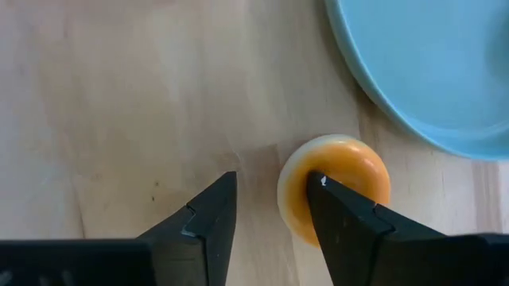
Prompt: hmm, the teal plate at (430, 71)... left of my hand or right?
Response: right

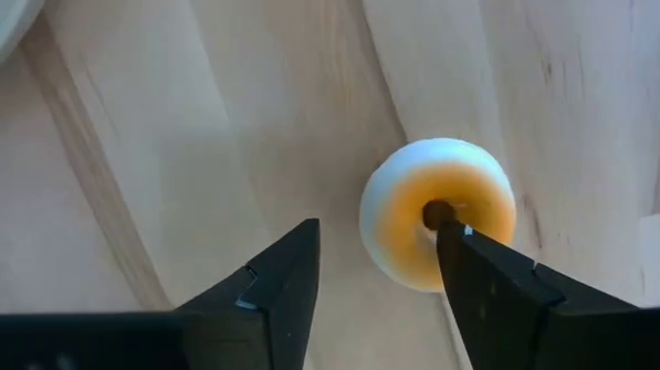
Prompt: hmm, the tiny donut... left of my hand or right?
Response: right

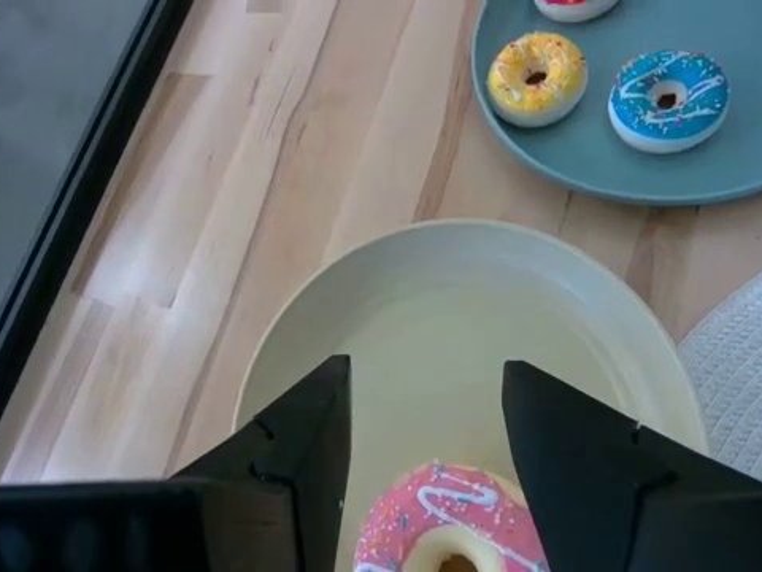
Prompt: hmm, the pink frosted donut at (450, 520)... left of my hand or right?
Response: right

